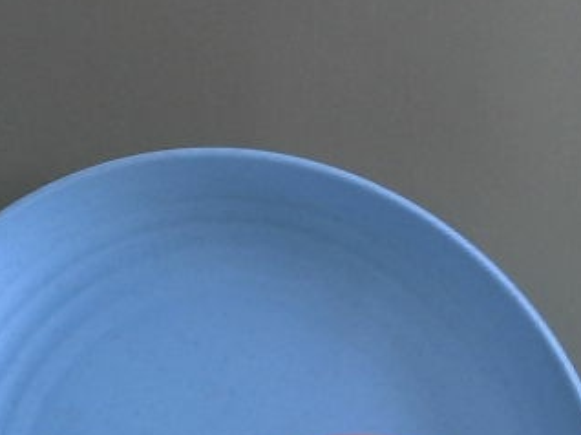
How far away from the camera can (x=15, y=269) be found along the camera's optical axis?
0.850ft

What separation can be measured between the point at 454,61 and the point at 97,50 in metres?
0.12

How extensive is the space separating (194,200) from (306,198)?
34mm

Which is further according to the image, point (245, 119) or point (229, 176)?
point (245, 119)

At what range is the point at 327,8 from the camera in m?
0.27

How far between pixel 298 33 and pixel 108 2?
63 mm

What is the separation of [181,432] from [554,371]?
0.12 meters

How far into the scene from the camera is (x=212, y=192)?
0.25 m

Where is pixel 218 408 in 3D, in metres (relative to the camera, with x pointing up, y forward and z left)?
(-0.060, 0.270, 0.023)

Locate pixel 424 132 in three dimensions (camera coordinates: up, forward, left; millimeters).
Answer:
(27, 265, -42)

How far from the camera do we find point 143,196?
253 mm

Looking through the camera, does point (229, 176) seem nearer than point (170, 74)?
Yes

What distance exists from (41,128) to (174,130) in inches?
1.75

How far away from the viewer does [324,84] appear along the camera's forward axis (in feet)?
0.88

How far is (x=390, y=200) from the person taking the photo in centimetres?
23.9

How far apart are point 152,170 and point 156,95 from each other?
36mm

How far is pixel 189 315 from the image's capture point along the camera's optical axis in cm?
26.9

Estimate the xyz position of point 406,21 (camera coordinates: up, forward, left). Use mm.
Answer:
(62, 265, -37)

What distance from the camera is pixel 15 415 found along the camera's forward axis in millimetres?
272

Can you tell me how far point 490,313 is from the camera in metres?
0.24
